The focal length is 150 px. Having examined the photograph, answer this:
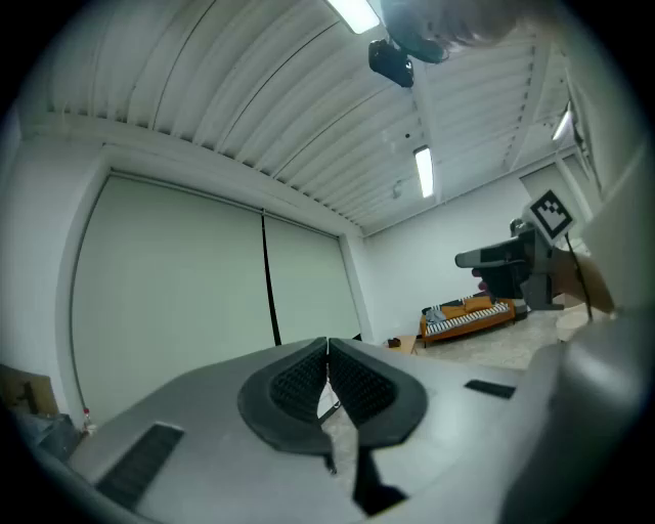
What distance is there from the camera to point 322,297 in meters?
2.270

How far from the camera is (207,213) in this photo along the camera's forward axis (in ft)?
4.260

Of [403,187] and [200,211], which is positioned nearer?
[200,211]

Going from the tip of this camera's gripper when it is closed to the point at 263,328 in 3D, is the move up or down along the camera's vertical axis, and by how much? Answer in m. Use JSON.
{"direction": "down", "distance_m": 0.602}

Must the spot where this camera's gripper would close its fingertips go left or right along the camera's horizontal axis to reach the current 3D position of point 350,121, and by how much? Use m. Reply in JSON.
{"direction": "right", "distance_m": 0.244}

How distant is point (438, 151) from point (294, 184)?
2.226 m

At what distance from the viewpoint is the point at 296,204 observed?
6.987 feet

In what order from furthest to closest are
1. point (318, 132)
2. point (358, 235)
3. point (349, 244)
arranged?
point (358, 235) → point (349, 244) → point (318, 132)

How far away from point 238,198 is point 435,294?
399.3 centimetres

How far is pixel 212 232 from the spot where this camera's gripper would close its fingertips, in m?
1.669

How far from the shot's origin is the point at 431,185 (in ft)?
6.514

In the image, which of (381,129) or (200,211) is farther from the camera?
(381,129)

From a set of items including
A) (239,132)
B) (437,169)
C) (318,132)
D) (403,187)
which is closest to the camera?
(239,132)

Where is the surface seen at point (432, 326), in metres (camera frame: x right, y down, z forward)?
(2.030, 1.230, 2.495)

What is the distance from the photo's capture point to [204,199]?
129.7 centimetres

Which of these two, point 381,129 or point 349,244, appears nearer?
point 381,129

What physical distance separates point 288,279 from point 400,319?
9.620ft

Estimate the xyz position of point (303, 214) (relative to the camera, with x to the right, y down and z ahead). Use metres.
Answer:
(-0.340, -0.726, 2.244)

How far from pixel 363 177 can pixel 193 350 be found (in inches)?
111.53

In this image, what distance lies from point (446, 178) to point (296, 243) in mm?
3147

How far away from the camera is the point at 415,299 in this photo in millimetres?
3243

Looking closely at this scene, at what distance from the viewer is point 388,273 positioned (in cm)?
365.0

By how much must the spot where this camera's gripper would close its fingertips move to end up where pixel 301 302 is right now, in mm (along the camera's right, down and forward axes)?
(-322, 451, 1806)

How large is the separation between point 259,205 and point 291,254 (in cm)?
76.0

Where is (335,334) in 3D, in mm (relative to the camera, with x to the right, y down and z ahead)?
(136, 1076, 2202)

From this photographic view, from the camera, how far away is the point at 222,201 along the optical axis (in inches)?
56.99

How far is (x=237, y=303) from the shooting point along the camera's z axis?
1.307 metres
